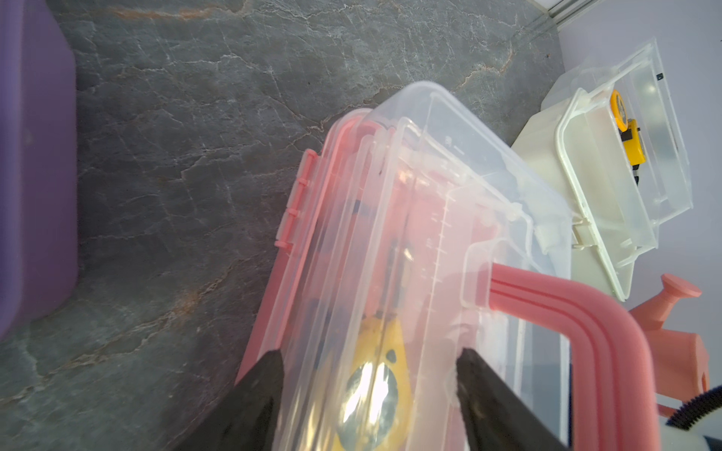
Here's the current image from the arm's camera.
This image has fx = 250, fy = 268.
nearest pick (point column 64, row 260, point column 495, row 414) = Point column 495, row 414.
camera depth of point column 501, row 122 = 370 mm.
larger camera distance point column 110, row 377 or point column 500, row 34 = Point column 500, row 34.
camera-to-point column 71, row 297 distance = 129 mm.
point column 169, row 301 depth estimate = 149 mm.
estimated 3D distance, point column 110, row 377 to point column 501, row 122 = 462 mm.
